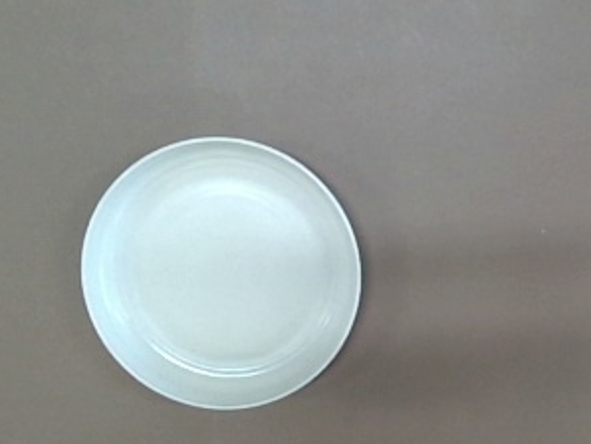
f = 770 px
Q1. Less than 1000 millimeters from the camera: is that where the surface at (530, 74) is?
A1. Yes.

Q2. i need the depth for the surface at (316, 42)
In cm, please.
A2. 54.6

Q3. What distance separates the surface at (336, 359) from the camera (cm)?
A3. 57.8

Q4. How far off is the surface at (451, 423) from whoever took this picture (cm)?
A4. 57.2

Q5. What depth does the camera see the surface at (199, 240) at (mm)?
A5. 574

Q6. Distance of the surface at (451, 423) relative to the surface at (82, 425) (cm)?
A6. 28.4

